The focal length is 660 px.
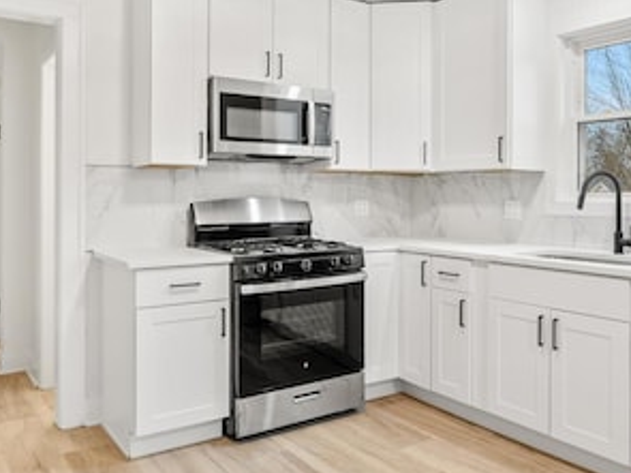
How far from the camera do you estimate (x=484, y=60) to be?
12.1 ft

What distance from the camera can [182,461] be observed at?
3.01m

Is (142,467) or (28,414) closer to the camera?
(142,467)

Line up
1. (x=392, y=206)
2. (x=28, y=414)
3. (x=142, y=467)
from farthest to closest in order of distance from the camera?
(x=392, y=206)
(x=28, y=414)
(x=142, y=467)

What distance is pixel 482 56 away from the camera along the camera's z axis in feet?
12.1

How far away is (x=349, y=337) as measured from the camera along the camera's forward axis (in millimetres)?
3552

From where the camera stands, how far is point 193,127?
3.45 metres

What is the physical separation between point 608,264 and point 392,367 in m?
1.48

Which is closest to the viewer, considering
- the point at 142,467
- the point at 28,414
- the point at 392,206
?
the point at 142,467

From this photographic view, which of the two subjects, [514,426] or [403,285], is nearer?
[514,426]

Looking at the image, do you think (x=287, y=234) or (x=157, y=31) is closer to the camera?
(x=157, y=31)

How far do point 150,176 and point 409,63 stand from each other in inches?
66.9

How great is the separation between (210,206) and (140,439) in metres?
1.31

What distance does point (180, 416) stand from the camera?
122 inches

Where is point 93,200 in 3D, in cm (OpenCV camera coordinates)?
(-114, -19, 353)

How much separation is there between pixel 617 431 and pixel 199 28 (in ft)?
8.98

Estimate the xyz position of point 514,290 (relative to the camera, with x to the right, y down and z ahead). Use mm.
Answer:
(950, 254, 3068)

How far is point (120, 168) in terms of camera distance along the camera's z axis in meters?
3.59

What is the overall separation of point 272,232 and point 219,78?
0.96 m

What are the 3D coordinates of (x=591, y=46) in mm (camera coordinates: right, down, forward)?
(1540, -1059, 3553)

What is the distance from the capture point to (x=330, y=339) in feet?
11.4

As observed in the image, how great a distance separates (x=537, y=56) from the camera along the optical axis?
361 cm

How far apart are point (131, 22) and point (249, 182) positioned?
1069mm
